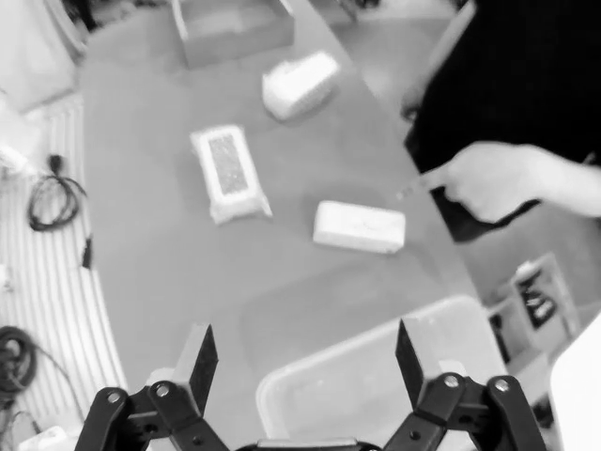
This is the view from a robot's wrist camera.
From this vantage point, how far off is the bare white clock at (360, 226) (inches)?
19.2 inches
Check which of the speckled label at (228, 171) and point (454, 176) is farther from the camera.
The speckled label at (228, 171)
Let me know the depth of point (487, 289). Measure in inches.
58.6 inches
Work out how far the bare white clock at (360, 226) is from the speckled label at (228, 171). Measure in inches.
8.5 inches
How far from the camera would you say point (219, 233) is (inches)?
21.3 inches
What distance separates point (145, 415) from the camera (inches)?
3.4 inches
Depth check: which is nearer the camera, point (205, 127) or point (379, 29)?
Point (205, 127)
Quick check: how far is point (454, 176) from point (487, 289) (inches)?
54.8 inches
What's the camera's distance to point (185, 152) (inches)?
23.0 inches
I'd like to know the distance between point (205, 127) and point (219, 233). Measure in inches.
8.4 inches
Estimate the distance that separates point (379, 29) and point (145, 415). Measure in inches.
99.6 inches
